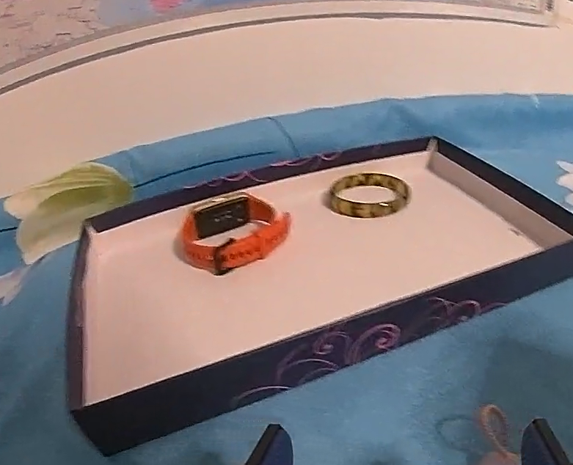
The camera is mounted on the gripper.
deeper object, the point at (529,119) vs the point at (365,298) = the point at (529,119)
the point at (318,271) minus the point at (176,365) depth = 0.054 meters
sensor-to-point at (185,425) distance = 0.182 meters
the point at (475,42) camera depth = 0.444 meters
